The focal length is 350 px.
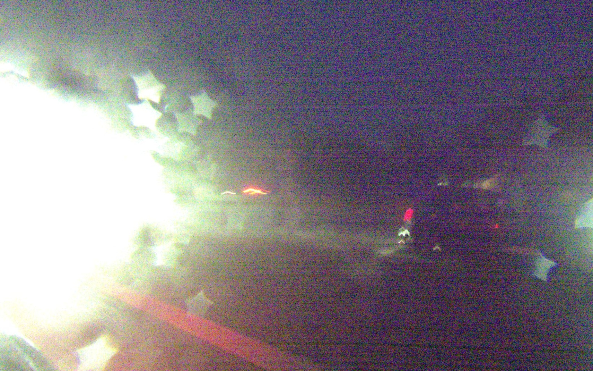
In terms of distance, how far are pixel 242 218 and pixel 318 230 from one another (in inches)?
216

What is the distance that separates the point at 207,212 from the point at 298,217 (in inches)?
246

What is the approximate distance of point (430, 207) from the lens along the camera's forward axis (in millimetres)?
6568

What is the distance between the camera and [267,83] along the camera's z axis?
2.05 meters

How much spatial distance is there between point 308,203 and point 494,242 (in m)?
13.2

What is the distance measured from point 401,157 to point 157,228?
41398 mm

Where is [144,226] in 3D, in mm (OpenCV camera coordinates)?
(-5637, 1487, 13008)

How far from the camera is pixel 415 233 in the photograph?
6.67m

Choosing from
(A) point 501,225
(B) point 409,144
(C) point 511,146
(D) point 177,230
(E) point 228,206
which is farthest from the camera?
(B) point 409,144

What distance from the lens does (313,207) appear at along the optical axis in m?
18.3

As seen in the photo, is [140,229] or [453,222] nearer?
[453,222]

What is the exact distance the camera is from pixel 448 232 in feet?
20.4

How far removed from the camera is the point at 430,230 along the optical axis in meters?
6.46

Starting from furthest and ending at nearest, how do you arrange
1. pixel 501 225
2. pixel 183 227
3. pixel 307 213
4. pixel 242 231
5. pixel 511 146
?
1. pixel 511 146
2. pixel 307 213
3. pixel 183 227
4. pixel 242 231
5. pixel 501 225

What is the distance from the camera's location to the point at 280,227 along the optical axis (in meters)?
11.7

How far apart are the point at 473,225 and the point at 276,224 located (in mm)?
7886

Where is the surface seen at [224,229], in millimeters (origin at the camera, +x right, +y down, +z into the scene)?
(-2375, 1417, 11505)

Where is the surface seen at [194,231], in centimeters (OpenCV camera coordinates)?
(-325, 142, 1111)

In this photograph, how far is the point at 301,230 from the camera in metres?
10.7

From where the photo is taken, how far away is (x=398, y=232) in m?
6.86

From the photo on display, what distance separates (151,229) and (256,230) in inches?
153

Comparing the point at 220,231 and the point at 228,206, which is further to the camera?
the point at 228,206

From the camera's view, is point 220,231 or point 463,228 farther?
point 220,231
